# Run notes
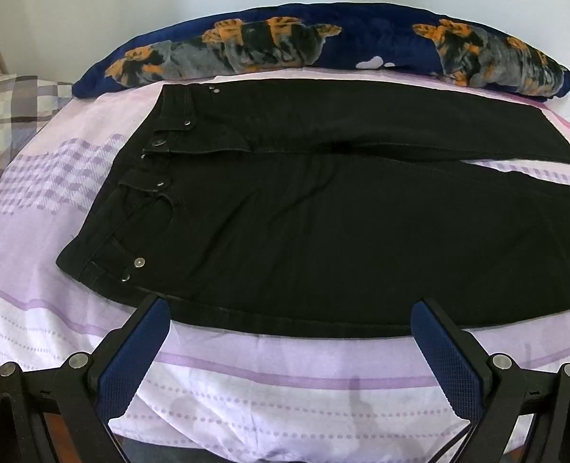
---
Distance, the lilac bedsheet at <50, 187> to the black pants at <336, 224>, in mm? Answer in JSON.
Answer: {"value_mm": 391}
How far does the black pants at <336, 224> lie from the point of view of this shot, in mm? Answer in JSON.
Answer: {"value_mm": 260}
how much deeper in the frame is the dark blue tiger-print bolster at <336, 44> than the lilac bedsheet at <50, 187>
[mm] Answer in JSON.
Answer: {"value_mm": 108}
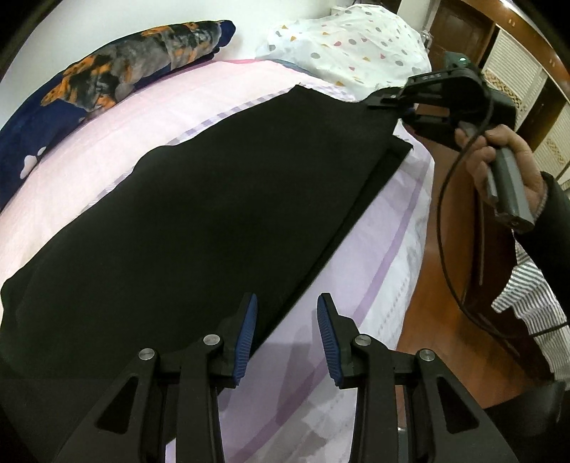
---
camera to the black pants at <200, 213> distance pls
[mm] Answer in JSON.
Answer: {"value_mm": 151}
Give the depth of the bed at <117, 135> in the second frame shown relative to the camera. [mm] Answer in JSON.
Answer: {"value_mm": 205}
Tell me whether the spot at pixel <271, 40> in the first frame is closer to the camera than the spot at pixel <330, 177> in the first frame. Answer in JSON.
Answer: {"value": false}
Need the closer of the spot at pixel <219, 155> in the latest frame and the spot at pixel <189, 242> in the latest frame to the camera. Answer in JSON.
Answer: {"value": "spot at pixel <189, 242> in the latest frame"}
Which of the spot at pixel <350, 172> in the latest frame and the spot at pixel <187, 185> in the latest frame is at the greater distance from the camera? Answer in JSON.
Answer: {"value": "spot at pixel <350, 172> in the latest frame"}
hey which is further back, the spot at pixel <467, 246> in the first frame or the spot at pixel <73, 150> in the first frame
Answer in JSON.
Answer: {"value": "spot at pixel <73, 150> in the first frame"}
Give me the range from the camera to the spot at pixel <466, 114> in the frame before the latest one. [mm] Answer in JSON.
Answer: {"value_mm": 349}
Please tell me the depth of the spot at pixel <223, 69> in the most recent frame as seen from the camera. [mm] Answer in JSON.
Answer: {"value_mm": 332}
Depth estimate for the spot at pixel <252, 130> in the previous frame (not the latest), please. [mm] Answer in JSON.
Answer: {"value_mm": 347}
